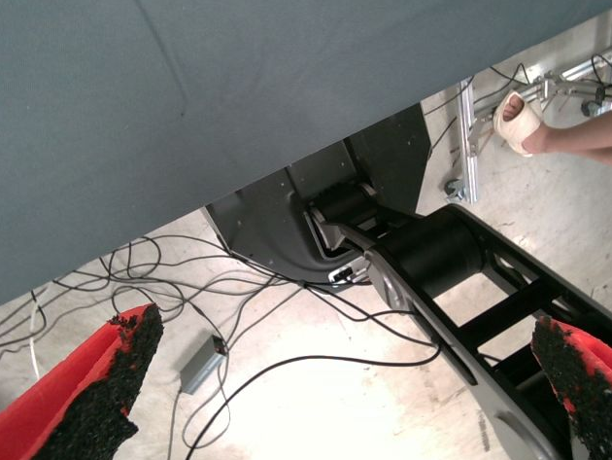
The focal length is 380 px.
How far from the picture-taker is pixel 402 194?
104.0 cm

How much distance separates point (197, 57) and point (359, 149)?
0.741m

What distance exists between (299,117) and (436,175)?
121.4 cm

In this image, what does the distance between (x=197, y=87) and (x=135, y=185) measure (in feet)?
0.259

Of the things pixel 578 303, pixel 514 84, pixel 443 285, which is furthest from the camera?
pixel 514 84

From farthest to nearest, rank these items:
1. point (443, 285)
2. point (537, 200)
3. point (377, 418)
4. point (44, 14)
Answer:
point (377, 418)
point (537, 200)
point (443, 285)
point (44, 14)

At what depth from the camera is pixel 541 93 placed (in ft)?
4.132

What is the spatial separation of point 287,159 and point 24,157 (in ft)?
0.553

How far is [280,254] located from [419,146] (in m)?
0.462

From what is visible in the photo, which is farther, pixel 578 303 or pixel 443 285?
pixel 443 285

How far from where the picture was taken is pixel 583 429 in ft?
0.250

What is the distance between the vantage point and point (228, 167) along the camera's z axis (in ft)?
0.917

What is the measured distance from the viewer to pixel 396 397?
1.888 m

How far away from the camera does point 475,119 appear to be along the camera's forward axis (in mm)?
1268

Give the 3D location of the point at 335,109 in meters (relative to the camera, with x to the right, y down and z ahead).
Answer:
(0.023, -0.091, 0.289)

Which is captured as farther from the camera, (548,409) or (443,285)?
(443,285)

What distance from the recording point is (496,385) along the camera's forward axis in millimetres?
401

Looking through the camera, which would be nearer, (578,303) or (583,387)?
(583,387)

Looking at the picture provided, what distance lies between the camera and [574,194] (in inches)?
68.50

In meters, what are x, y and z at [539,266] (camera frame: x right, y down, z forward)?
(0.302, 0.048, 0.479)

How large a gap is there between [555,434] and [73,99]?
481 millimetres

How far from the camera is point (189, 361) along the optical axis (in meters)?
1.382

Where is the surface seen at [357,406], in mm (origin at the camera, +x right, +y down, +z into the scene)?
(247, 850, 1809)
